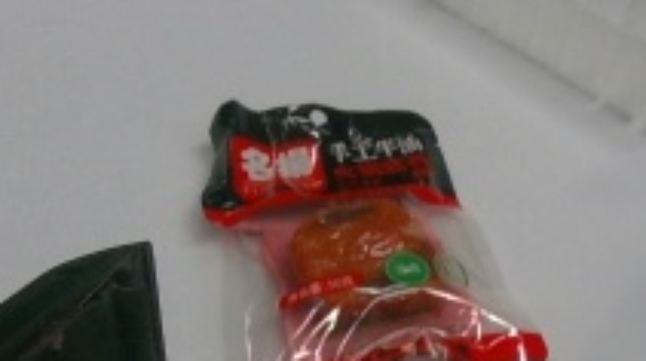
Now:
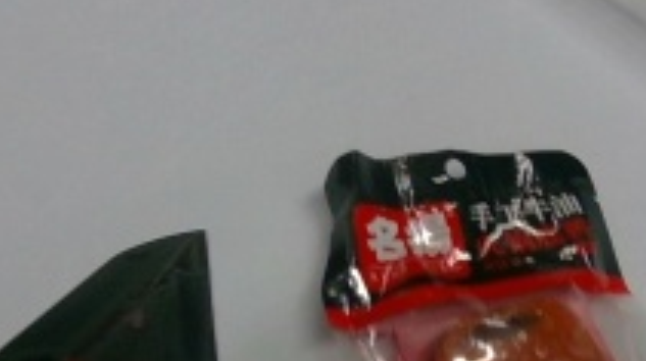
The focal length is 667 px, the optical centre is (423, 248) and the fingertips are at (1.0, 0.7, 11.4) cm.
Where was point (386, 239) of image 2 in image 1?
[257, 165]
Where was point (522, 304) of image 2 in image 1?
[364, 205]
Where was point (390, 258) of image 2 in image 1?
[260, 179]
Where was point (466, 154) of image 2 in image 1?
[328, 108]
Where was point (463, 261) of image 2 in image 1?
[322, 181]
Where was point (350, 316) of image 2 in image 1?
[225, 216]
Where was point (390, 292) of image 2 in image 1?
[258, 200]
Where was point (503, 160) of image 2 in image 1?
[360, 115]
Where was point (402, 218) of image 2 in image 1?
[272, 152]
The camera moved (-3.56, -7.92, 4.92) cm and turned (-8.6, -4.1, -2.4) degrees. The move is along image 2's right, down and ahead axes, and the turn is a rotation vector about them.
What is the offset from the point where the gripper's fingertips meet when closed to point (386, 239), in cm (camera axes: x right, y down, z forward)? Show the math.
Match in image 1: (257, 165)
Lens distortion: small
Without the rotation = (257, 165) rotated by (8.6, 4.1, 2.4) degrees = (308, 57)
Parallax in y = 57 - 239 = -182 px
Pixels from centre = 57 - 248 = -191 px
Depth = (focal length * move down - pixels from centre * move ahead) / parallax = (667 * (-7.92) - (-191) * 4.92) / (-182) = (-5282.64 - (-939.72)) / (-182) = -4342.92 / (-182) = 23.9 cm
Right of the camera = (x - centre x) * depth / focal length = (386 - 423) * 23.9 / 667 = -1.3 cm
Down from the camera = (y - centre y) * depth / focal length = (239 - 248) * 23.9 / 667 = -0.3 cm
From the fingertips = (right, down, depth) - fingertips = (-1.3, -0.3, 23.9) - (1.0, 0.7, 11.4) = (-2.3, -1.0, 12.5) cm
Between the fingers? no
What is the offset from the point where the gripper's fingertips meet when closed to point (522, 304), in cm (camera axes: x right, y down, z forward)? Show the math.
Match in image 1: (364, 205)
Lens distortion: small
Without the rotation = (364, 205) rotated by (8.6, 4.1, 2.4) degrees = (415, 102)
Parallax in y = 102 - 304 = -202 px
Pixels from centre = 102 - 248 = -146 px
Depth = (focal length * move down - pixels from centre * move ahead) / parallax = (667 * (-7.92) - (-146) * 4.92) / (-202) = (-5282.64 - (-718.32)) / (-202) = -4564.32 / (-202) = 22.6 cm
Right of the camera = (x - centre x) * depth / focal length = (522 - 423) * 22.6 / 667 = 3.4 cm
Down from the camera = (y - centre y) * depth / focal length = (304 - 248) * 22.6 / 667 = 1.9 cm
From the fingertips = (right, down, depth) - fingertips = (3.4, 1.9, 22.6) - (1.0, 0.7, 11.4) = (2.4, 1.2, 11.2) cm
Between the fingers? no
